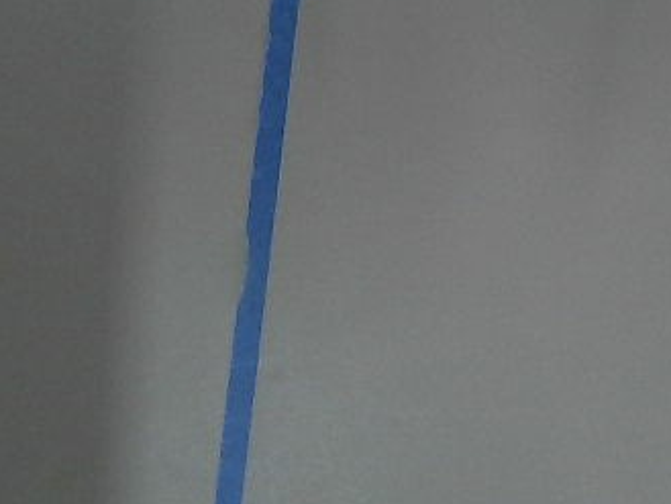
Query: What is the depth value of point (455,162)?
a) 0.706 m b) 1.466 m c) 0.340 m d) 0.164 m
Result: c
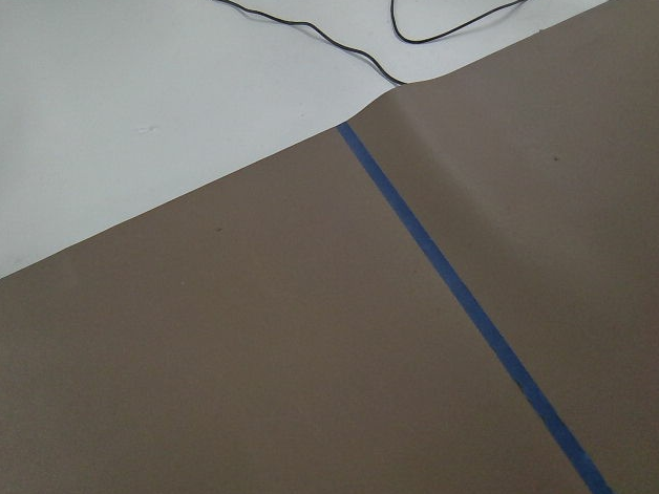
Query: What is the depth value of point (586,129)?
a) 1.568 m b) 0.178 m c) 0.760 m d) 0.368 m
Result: d
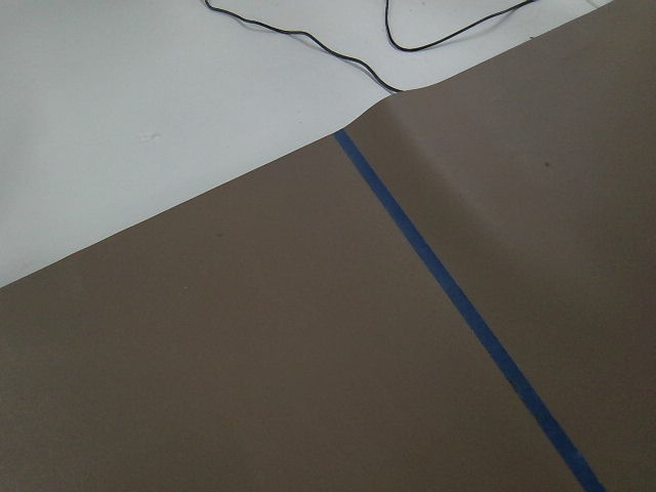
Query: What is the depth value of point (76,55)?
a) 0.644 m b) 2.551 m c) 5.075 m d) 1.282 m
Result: a
